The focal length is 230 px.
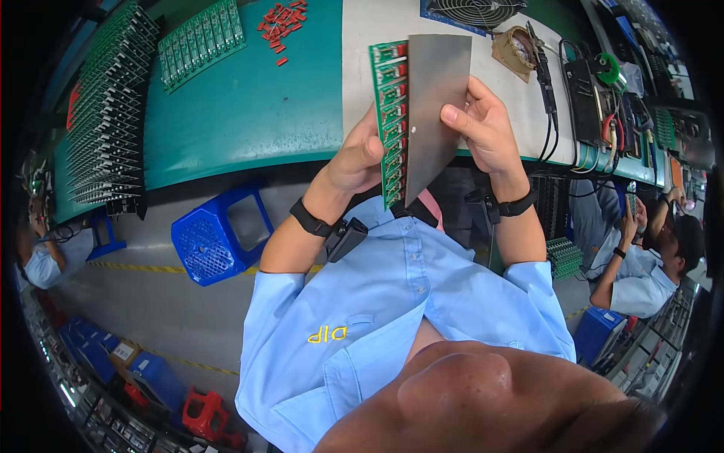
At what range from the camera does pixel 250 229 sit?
108.8cm

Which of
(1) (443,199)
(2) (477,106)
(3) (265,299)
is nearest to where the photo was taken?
(2) (477,106)

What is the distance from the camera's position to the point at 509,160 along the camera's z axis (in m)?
0.224

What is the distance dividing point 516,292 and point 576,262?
623 millimetres

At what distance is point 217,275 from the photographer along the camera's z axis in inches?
25.65

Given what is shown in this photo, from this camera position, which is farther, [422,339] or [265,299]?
[265,299]

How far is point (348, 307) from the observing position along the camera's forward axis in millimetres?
274

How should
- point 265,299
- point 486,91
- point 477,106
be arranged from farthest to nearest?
1. point 265,299
2. point 477,106
3. point 486,91

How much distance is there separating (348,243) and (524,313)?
0.862 ft

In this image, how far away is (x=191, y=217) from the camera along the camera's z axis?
0.601 metres

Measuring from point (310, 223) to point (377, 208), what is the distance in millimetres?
220

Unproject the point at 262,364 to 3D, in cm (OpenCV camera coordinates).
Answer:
(-11.2, 14.8, 19.2)

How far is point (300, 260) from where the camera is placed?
0.337m

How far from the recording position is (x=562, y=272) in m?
0.588

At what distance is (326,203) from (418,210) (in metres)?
0.271

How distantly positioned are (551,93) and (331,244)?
422 mm

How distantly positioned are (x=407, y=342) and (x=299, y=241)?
0.671 feet

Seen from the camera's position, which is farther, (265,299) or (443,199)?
(443,199)

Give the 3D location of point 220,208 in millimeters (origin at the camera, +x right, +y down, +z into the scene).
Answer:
(-476, -49, 639)

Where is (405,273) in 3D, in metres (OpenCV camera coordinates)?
(0.058, 0.077, 0.352)

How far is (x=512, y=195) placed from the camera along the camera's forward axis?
0.268 metres

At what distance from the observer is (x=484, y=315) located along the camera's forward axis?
0.246 meters
